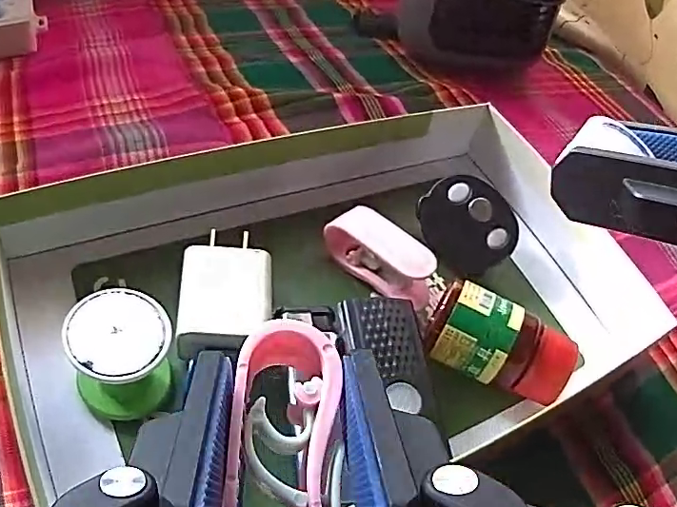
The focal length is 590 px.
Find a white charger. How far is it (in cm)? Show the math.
Location: (225, 286)
Edges: (178, 293), (270, 298)
Apparent size = √((270 - 178)² + (298 - 293)²) = 92 px
Real size ≈ 3.2 cm
Depth = focal length · real size / apparent size = 590 · 3.2 / 92 = 20.5 cm
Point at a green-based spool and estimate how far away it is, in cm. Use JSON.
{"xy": [117, 347], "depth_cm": 16.8}
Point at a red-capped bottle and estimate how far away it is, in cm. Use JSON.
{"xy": [504, 342], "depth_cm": 19.2}
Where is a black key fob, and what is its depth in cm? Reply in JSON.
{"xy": [465, 209], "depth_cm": 25.0}
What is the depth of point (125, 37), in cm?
36.6
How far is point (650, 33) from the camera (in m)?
0.531
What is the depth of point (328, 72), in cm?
36.2
